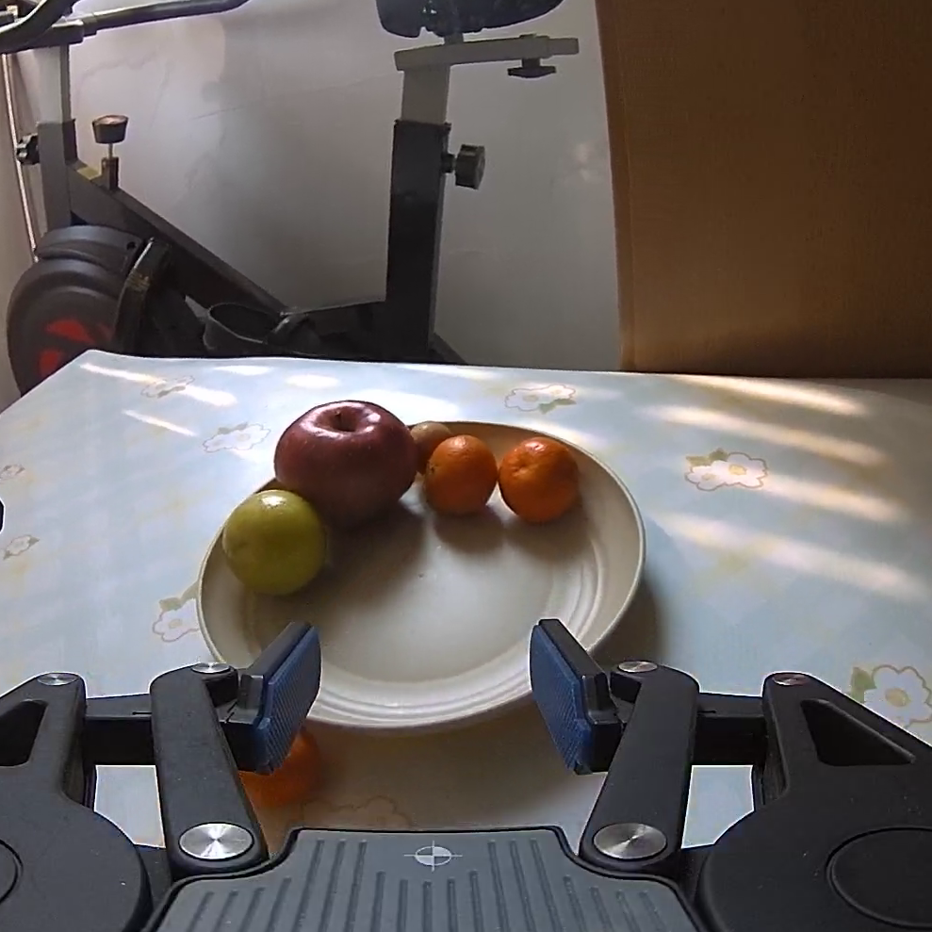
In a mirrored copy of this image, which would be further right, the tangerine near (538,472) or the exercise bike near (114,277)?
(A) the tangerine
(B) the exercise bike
B
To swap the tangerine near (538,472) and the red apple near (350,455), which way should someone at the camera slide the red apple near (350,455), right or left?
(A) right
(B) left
A
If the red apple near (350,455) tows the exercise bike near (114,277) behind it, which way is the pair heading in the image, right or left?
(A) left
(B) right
B
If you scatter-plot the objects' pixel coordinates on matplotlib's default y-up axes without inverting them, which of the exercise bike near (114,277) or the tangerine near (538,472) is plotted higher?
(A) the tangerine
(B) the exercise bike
A
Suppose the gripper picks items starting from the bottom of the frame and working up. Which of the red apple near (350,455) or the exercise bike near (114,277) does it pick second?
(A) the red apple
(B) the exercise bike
B
